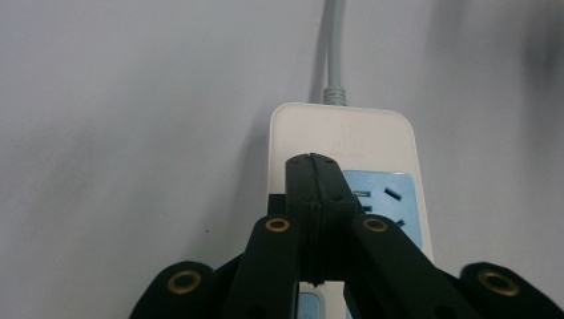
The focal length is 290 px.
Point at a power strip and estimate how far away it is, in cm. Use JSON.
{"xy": [363, 136], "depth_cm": 13.6}
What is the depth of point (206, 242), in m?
0.139
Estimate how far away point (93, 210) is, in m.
0.139
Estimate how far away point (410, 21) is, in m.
0.204
